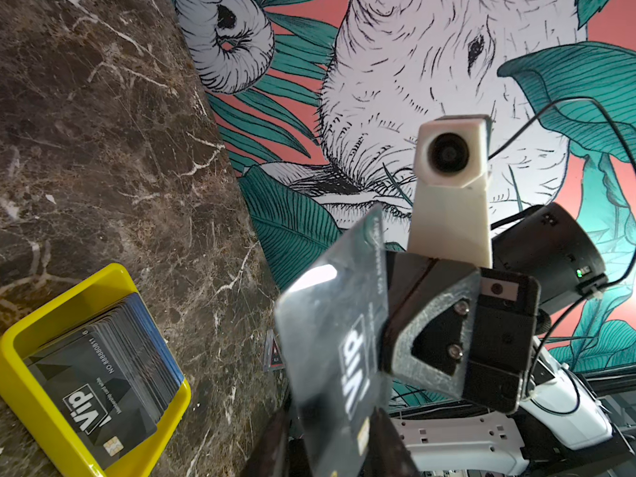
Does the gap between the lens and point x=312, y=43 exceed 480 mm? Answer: Yes
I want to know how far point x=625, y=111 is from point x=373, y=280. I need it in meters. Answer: 0.725 m
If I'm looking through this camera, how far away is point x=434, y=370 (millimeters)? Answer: 146 mm
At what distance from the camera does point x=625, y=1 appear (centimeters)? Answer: 51.5 cm
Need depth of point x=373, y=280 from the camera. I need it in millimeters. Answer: 105 mm
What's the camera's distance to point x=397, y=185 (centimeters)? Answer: 65.0 cm
